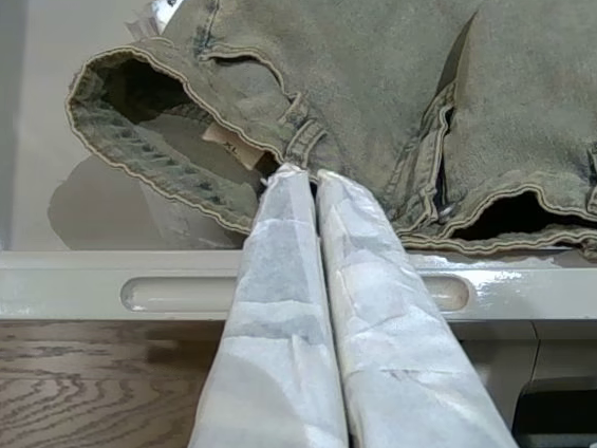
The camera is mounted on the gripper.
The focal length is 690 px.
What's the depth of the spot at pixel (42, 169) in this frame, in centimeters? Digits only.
47.2
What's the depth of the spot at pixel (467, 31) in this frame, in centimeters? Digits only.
45.7
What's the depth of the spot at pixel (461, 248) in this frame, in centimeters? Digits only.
30.8
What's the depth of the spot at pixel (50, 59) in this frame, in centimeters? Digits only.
48.8
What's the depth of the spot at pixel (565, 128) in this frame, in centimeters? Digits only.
34.8
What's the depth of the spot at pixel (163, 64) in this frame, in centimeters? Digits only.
31.8
